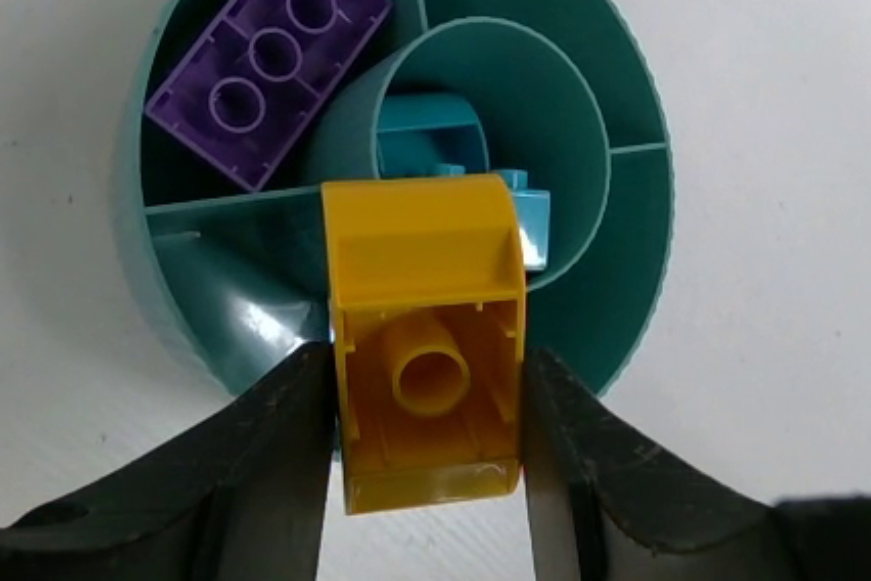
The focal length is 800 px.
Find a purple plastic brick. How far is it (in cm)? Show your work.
Pixel: (266, 64)
Endpoints: (218, 13), (328, 95)
Size in pixels = √((328 − 218)² + (95 − 13)²) = 137 px
Real size ≈ 3.1 cm
Depth = focal length × real size / size in pixels = 800 × 3.1 / 137 = 18.1 cm
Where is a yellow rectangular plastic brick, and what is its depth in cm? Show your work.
Pixel: (424, 252)
Endpoints: (418, 178), (444, 500)
Size in pixels = √((444 − 418)² + (500 − 178)²) = 323 px
Real size ≈ 5.7 cm
Depth = focal length × real size / size in pixels = 800 × 5.7 / 323 = 14.1 cm
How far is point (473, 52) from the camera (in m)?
0.190
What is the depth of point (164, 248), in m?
0.175
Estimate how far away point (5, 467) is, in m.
0.233
